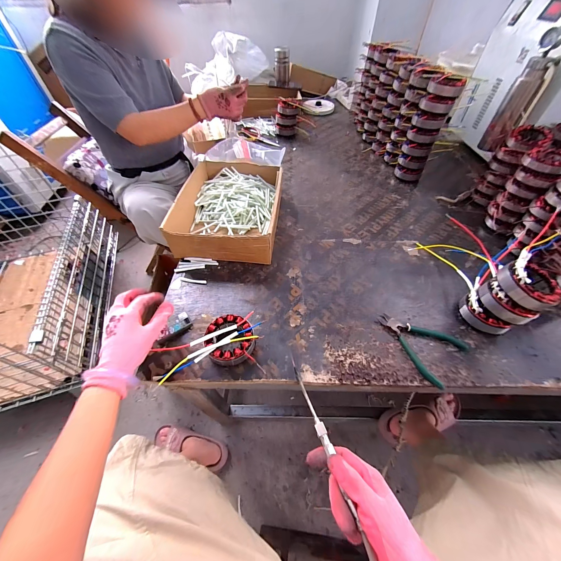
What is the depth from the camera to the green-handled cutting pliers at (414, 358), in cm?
45.3
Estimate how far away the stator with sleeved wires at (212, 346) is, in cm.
42.9
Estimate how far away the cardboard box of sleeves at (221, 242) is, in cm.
64.8
